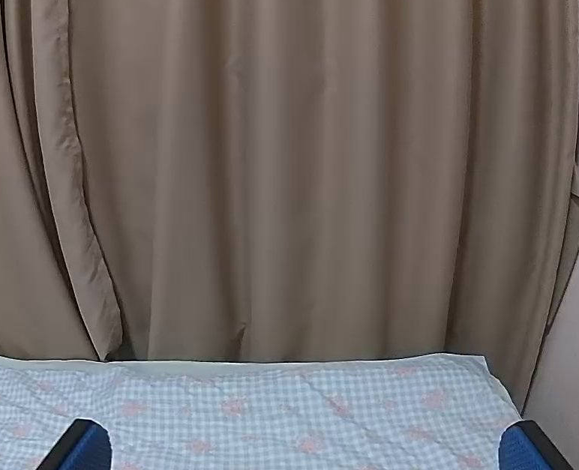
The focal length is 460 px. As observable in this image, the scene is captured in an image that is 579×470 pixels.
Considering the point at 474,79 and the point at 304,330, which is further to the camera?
the point at 304,330

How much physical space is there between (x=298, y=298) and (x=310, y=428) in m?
0.325

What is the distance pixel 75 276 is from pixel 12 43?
0.544 metres

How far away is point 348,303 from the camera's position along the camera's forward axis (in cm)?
101.9

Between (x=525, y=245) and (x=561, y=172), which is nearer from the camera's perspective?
(x=561, y=172)

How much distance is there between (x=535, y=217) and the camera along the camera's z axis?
945 mm

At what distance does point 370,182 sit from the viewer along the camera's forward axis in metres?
0.916

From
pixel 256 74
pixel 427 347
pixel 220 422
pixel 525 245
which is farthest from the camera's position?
pixel 427 347

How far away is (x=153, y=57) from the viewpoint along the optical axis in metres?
0.890

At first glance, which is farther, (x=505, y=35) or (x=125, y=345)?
(x=125, y=345)

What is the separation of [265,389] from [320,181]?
0.435m

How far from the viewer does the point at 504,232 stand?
0.969 meters

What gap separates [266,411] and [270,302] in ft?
0.895

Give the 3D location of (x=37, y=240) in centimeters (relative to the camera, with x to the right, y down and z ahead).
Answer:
(-56.9, -0.2, 93.0)

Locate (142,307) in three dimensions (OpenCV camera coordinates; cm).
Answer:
(-35.6, 16.9, 106.0)

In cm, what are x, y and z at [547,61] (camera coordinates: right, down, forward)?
(54.8, -39.4, 83.7)

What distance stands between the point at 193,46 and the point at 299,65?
0.208 m

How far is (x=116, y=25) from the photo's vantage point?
0.871 m

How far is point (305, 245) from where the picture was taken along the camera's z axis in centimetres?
99.6

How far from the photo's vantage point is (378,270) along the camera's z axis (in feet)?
3.239

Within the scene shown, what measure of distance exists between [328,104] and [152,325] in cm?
61.4

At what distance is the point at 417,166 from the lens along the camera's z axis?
92.7cm

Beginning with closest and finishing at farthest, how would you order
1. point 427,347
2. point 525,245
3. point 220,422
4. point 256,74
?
point 220,422, point 256,74, point 525,245, point 427,347
